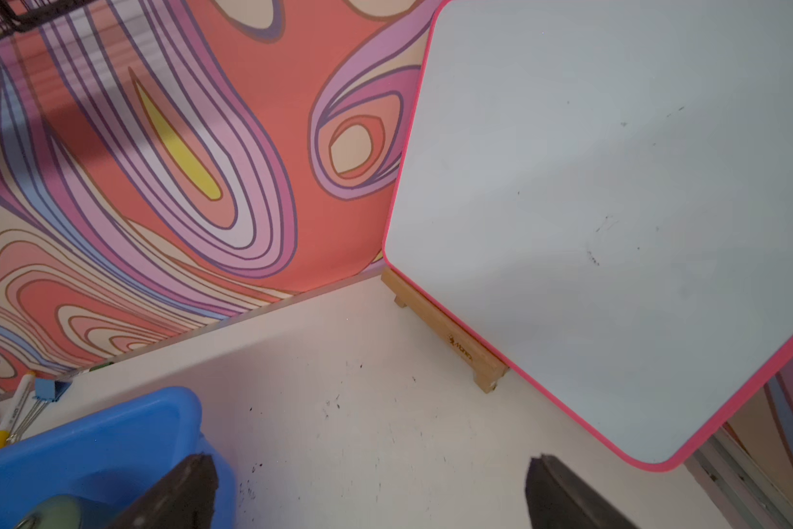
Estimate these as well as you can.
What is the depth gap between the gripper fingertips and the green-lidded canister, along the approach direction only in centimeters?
10.9
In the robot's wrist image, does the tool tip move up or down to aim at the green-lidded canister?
down
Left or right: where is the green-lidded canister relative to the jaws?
left
